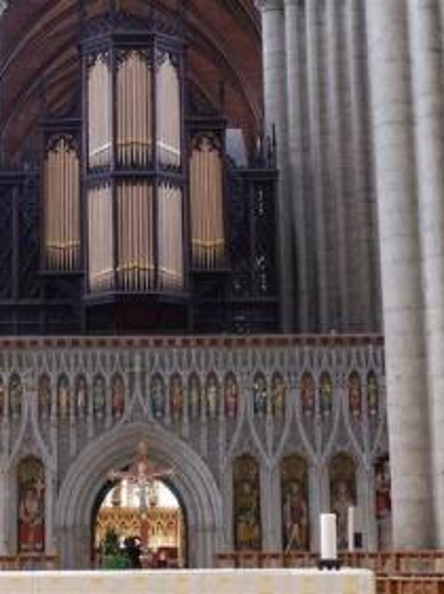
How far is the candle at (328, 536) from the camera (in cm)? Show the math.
Edges: (328, 513), (328, 560)
True size ~ 33.7 cm
Apparent size = 560 - 513 = 47 px
Focal length ~ 1420 px
Depth = focal length * true size / apparent size = 1420 * 33.7 / 47 = 1018.2 cm
